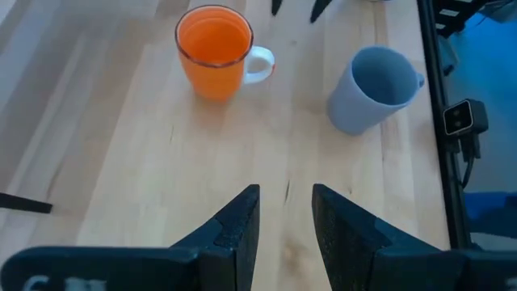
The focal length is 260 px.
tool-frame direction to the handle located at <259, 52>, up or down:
Up
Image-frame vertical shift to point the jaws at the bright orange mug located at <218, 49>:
Up
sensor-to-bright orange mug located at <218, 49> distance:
349 mm
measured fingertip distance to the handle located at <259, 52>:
353 mm
